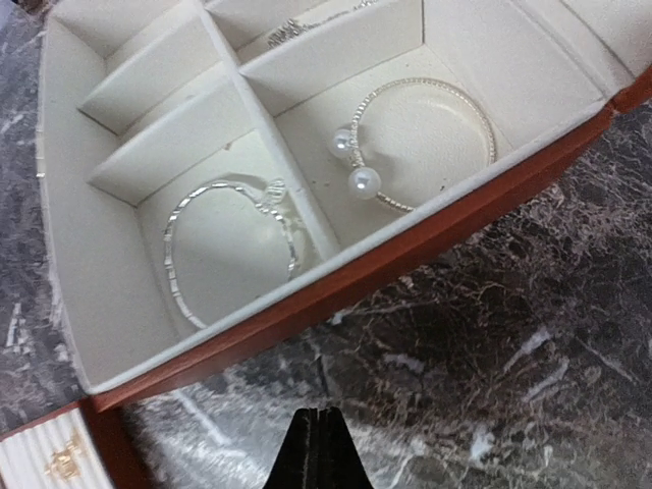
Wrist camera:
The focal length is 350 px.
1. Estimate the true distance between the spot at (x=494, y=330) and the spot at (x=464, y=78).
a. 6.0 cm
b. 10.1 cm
b
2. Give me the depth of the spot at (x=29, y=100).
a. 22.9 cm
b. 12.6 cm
a
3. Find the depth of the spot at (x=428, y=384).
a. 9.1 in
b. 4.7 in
b
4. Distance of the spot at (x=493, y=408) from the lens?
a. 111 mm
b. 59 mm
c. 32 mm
a
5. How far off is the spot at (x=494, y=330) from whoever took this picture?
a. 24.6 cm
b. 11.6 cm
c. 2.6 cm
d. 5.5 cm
b
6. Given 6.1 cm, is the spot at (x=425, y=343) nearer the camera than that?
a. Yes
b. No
b
